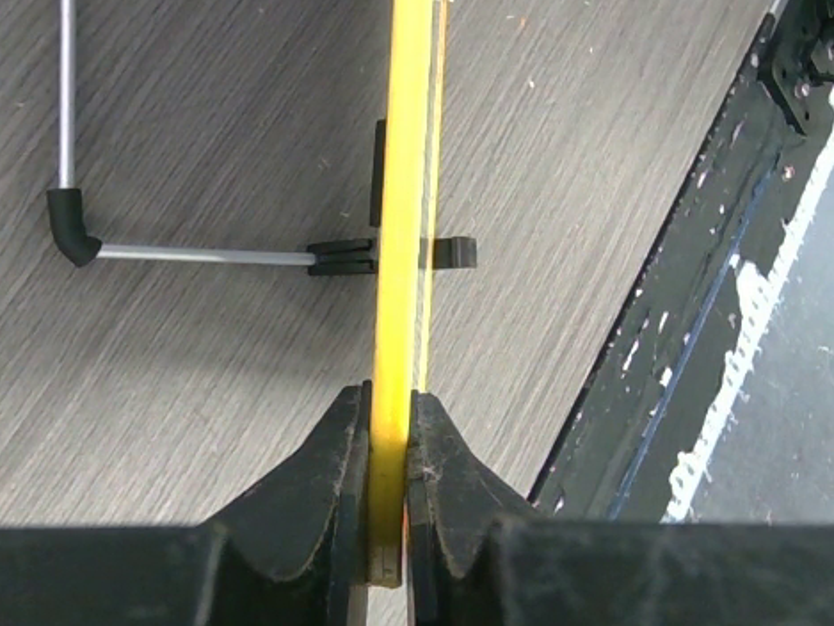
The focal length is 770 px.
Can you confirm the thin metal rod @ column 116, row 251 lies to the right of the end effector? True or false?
false
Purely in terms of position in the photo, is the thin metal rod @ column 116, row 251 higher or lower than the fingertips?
In the photo, the thin metal rod @ column 116, row 251 appears higher than the fingertips.
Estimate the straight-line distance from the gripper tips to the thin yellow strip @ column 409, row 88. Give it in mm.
My estimate: 61mm.
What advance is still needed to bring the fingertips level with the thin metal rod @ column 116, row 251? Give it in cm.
Around 10.5cm to go.
